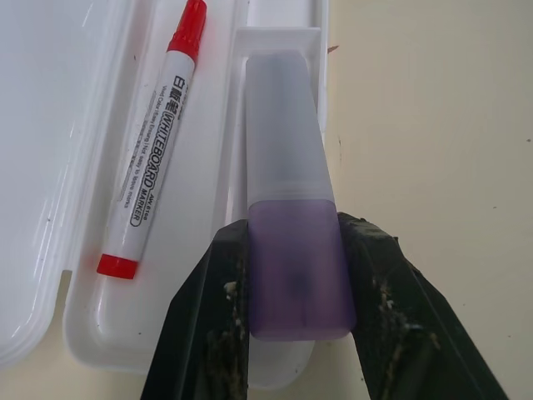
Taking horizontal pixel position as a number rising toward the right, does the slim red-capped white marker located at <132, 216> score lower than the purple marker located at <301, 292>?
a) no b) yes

b

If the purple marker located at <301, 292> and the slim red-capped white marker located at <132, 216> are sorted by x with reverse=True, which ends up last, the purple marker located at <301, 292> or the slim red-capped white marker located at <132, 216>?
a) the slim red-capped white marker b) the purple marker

a

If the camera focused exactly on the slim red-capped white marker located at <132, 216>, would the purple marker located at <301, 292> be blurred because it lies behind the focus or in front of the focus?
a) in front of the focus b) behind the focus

a

